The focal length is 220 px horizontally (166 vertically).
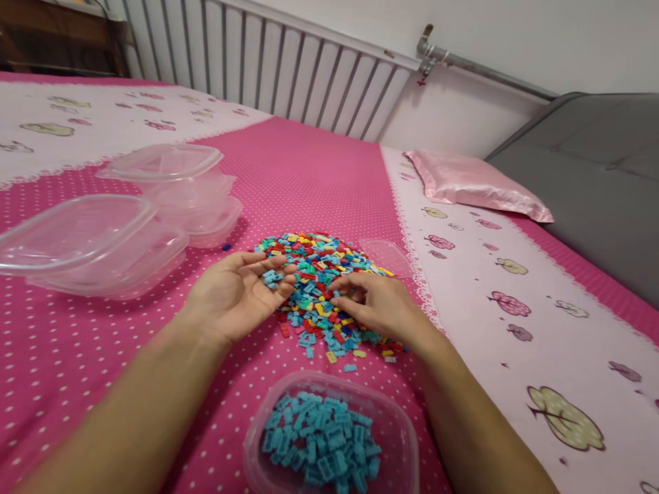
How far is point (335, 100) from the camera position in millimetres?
1314

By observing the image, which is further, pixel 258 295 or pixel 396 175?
pixel 396 175

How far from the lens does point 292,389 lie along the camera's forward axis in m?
0.21

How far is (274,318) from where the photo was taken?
26.5 cm

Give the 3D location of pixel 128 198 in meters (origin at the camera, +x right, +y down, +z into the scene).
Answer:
(-0.212, -0.068, 0.231)

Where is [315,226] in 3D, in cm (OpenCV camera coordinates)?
(-2.8, -5.6, 45.7)

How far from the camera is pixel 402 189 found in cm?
82.5

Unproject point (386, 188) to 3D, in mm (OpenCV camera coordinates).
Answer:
(209, -280, 789)

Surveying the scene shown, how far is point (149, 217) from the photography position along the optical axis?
215 millimetres

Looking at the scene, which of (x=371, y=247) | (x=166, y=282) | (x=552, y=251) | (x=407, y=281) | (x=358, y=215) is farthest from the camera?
(x=552, y=251)

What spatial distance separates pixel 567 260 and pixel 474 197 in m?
0.39

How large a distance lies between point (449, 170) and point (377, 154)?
1.420ft

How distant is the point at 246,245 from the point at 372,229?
0.952 feet

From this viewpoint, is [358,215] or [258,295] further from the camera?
[358,215]

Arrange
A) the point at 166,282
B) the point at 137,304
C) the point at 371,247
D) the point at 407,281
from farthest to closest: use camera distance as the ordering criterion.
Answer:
the point at 371,247 → the point at 407,281 → the point at 166,282 → the point at 137,304

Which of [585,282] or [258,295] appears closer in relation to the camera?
[258,295]

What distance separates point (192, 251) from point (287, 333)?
8.23 inches

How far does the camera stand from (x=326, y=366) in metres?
0.23

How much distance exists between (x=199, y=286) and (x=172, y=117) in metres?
1.01

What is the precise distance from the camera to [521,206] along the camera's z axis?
82.5cm

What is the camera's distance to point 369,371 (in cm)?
24.1

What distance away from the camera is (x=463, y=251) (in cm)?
54.7

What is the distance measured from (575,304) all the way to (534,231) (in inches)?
17.80
